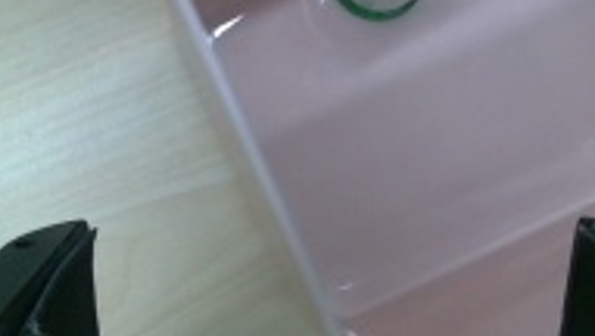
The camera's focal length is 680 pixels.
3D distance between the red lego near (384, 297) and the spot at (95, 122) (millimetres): not in this picture
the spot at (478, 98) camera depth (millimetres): 281
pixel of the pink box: (475, 185)
